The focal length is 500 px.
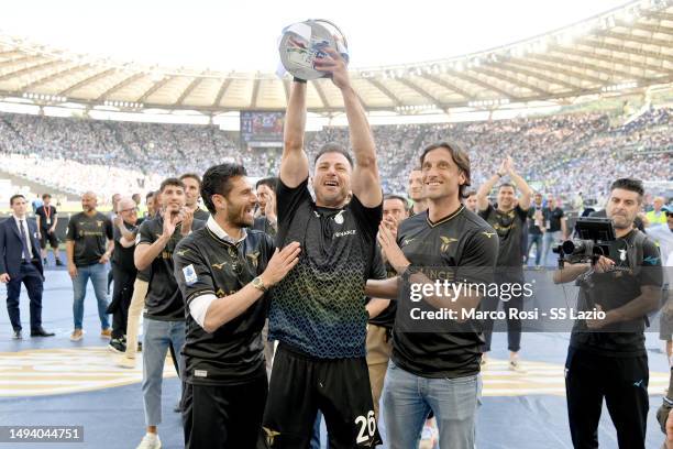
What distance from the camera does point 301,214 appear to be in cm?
230

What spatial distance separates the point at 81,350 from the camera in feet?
21.4

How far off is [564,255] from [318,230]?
1550 mm

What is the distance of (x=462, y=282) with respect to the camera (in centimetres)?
245

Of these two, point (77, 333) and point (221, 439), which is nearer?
point (221, 439)

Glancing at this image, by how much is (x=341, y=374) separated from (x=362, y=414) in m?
0.19

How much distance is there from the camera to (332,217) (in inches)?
90.9

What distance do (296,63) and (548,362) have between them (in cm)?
529

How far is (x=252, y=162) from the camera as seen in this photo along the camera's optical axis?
41.4 metres

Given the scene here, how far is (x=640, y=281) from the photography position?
3.06 metres

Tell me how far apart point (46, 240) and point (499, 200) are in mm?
12872

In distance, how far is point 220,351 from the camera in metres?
2.62

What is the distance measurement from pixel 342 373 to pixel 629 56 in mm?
30042

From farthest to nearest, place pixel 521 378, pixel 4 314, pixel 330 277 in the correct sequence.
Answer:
pixel 4 314 → pixel 521 378 → pixel 330 277

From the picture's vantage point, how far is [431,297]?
241 cm

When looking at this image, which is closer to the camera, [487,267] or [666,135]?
[487,267]

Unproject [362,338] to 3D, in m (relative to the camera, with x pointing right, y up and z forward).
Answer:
(0.12, -0.52, 2.29)

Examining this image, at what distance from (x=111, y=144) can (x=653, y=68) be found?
1476 inches

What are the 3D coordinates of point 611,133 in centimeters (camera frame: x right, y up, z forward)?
(1938, 638, 3547)

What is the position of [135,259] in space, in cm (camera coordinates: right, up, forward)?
(-162, -28, 408)

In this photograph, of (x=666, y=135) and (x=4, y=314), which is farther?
(x=666, y=135)

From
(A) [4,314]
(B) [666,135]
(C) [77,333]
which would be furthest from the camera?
(B) [666,135]

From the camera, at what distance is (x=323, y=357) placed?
85.3 inches
